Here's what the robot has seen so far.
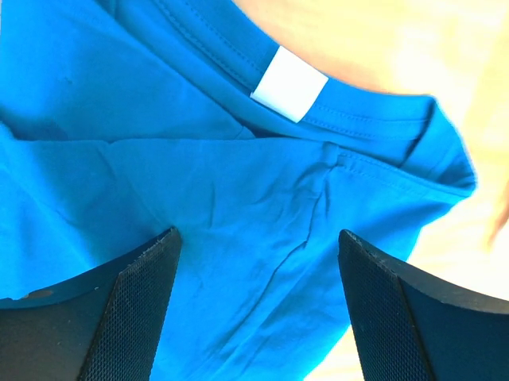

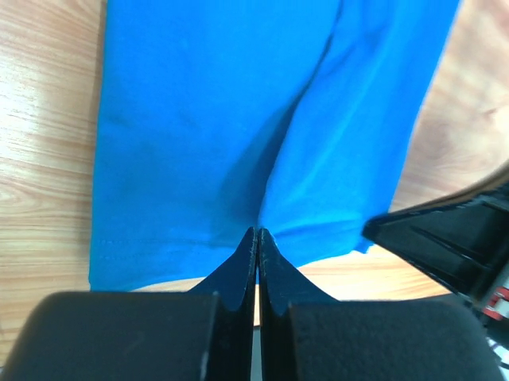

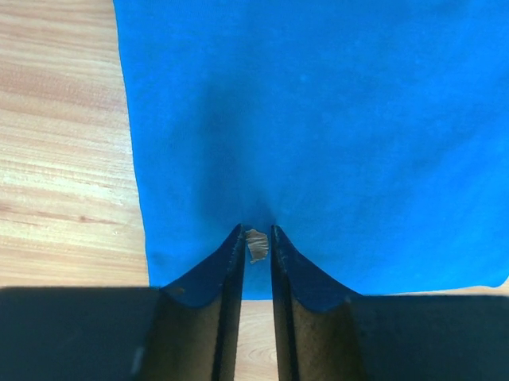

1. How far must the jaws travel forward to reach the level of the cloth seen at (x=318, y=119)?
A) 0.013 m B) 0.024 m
B
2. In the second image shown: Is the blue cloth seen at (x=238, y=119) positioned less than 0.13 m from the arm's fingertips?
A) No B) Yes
B
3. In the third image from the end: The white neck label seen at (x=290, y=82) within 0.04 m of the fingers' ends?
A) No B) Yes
A
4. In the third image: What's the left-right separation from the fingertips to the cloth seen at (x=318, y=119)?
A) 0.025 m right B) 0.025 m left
A
